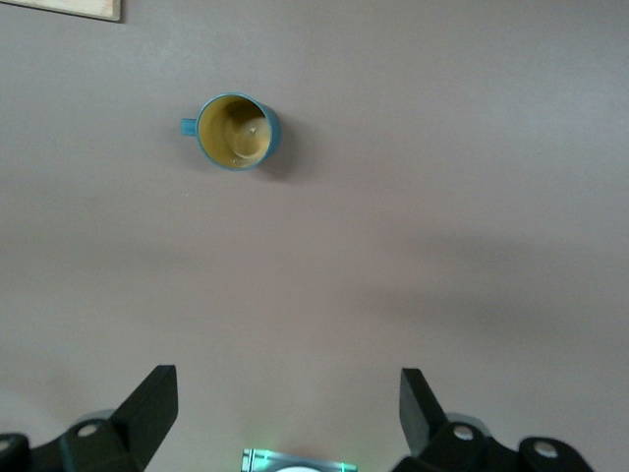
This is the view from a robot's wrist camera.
the cup depth: 50.0 cm.
sideways and up-down TCP shift to the cup: 9.1 cm left, 16.1 cm up.
